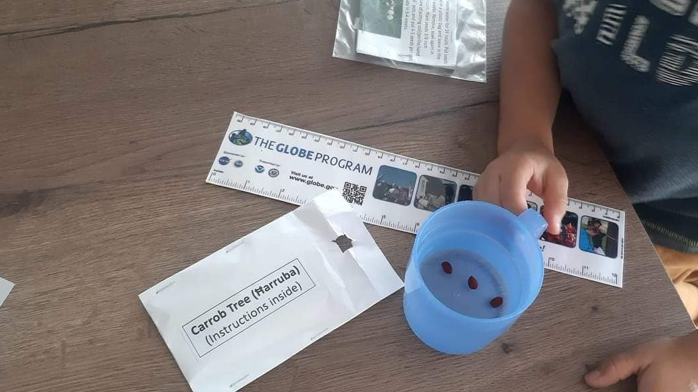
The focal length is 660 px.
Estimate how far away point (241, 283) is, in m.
0.43
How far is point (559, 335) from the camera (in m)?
0.43
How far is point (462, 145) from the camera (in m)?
0.51
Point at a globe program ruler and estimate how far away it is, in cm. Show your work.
Position in the image: (398, 191)
Opposite edges: (221, 147), (622, 249)
Size in the image = sqrt((622 - 221)^2 + (249 - 147)^2) = 414 px
Real size: about 30.3 cm
Distance = focal length * real size / size in the image = 660 * 30.3 / 414 = 48.3 cm
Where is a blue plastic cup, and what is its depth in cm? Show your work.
Position in the image: (472, 274)
Opposite edges: (425, 342), (526, 209)
Size in the image = sqrt((526 - 425)^2 + (342 - 209)^2) = 167 px
Real size: about 10.9 cm
Distance = focal length * real size / size in the image = 660 * 10.9 / 167 = 43.1 cm
